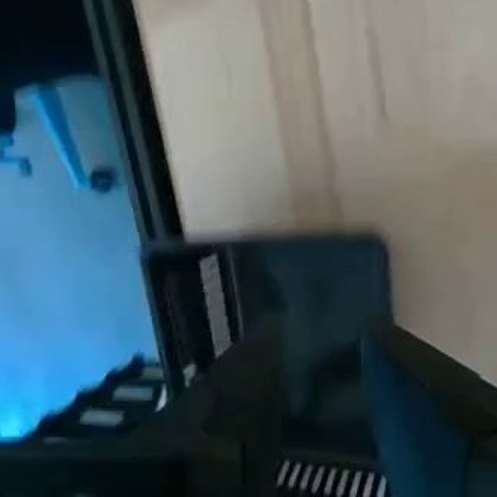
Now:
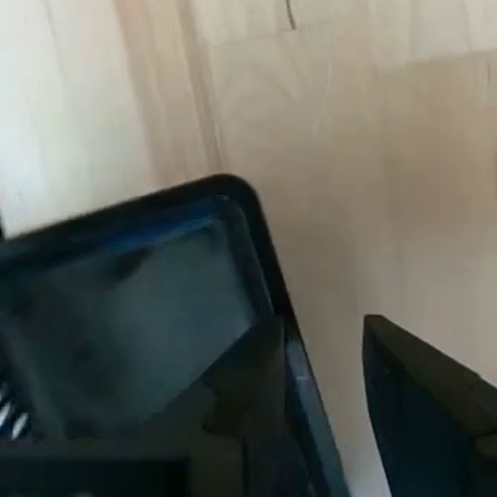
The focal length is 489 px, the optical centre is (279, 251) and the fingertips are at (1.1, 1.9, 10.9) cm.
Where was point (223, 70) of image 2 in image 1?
[341, 145]
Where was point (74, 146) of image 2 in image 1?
[242, 185]
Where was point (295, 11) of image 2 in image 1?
[387, 110]
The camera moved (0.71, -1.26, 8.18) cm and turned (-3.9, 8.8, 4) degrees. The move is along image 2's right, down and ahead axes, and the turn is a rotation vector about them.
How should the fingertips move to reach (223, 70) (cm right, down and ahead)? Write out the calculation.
Match in image 1: (341, 145)
Lens distortion: small
With the camera's turn undone = (341, 145) rotated by (3.9, -8.8, -4) degrees = (257, 109)
Shift in y = 109 - 70 = 39 px
Pixels from centre = 109 - 251 = -142 px
Depth = (focal length * move down - pixels from centre * move ahead) / shift = (489 * (-1.26) - (-142) * 8.18) / 39 = (-616.14 - (-1161.56)) / 39 = 545.42 / 39 = 14.0 cm
Right of the camera = (x - centre x) * depth / focal length = (223 - 279) * 14.0 / 489 = -1.6 cm
Down from the camera = (y - centre y) * depth / focal length = (70 - 251) * 14.0 / 489 = -5.2 cm
Offset = (right, down, depth) - fingertips = (-1.6, -5.2, 14.0) - (1.1, 1.9, 10.9) = (-2.7, -7.1, 3.1) cm
If I closed now, would that point be between the fingertips? no
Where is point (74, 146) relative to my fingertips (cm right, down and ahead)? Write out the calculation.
Match in image 1: (242, 185)
Lens distortion: small
With the camera's turn undone = (242, 185) rotated by (3.9, -8.8, -4) degrees = (158, 154)
Shift in x = 158 - 74 = 84 px
Pixels from centre = 158 - 279 = -121 px
Depth = (focal length * move right - pixels from centre * move ahead) / shift = (489 * 0.71 - (-121) * 8.18) / 84 = (347.19 - (-989.78)) / 84 = 1336.97 / 84 = 15.9 cm
Right of the camera = (x - centre x) * depth / focal length = (74 - 279) * 15.9 / 489 = -6.7 cm
Down from the camera = (y - centre y) * depth / focal length = (146 - 251) * 15.9 / 489 = -3.4 cm
Offset = (right, down, depth) - fingertips = (-6.7, -3.4, 15.9) - (1.1, 1.9, 10.9) = (-7.8, -5.3, 5.0) cm
If I closed now, would that point be between the fingertips? no
